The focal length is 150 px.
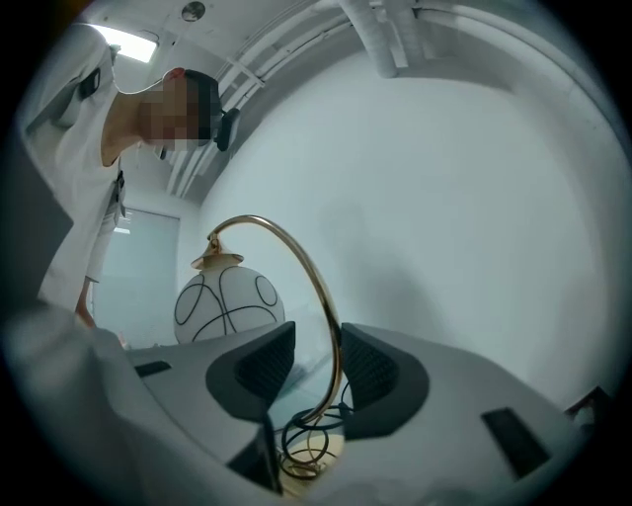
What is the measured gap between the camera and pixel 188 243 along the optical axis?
185.0cm

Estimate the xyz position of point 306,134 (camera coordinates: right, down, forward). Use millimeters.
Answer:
(-73, -758, 838)

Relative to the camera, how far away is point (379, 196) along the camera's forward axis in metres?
0.545

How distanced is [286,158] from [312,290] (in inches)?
33.73

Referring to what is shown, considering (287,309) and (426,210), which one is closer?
(426,210)

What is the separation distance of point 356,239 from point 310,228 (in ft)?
0.798

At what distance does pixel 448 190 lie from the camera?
0.397m

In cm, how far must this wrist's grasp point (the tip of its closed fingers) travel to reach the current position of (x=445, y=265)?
50.4

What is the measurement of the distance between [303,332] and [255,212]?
849 mm

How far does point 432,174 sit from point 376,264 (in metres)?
0.397

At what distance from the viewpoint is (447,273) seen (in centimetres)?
38.3

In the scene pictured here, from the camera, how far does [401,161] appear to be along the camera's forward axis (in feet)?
1.646

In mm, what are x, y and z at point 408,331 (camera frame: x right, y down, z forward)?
(309, 278, 426)

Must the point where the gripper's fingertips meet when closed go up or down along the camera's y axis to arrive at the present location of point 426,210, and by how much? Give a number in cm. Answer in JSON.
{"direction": "up", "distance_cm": 18.8}

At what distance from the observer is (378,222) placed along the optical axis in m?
0.537

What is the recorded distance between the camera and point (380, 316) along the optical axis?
1.604 feet

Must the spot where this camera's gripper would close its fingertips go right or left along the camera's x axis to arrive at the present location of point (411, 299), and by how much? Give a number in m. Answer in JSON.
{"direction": "right", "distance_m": 0.321}

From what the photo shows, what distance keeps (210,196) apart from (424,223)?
2.479m

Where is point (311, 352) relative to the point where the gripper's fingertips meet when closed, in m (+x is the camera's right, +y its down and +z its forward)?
(-0.022, 0.426, 0.513)

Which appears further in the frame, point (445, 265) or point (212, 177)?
point (212, 177)

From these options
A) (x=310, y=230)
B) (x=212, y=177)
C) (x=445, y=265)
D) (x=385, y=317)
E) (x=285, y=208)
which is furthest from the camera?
(x=212, y=177)

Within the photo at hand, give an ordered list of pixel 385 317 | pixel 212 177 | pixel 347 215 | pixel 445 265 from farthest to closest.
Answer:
pixel 212 177
pixel 347 215
pixel 385 317
pixel 445 265

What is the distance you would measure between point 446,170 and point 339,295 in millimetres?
638

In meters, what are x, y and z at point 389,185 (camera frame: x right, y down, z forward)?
(0.282, -0.254, 0.526)

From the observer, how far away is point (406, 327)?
43.2 cm

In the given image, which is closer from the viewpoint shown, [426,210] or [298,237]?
[426,210]

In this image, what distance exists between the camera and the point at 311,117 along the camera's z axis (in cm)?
84.4
